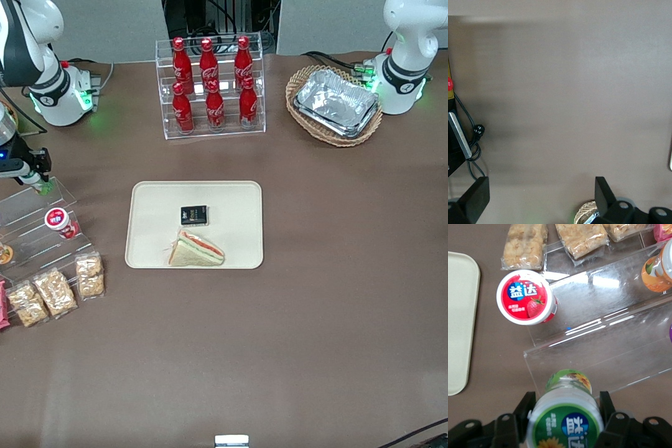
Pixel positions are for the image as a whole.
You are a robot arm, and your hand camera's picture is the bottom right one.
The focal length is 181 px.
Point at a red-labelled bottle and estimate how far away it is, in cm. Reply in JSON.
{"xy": [524, 297], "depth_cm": 17.7}
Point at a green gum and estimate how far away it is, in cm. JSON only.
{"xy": [566, 420], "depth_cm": 11.5}
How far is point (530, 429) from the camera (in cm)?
11.5
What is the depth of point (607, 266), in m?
0.28
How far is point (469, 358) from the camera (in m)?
0.34
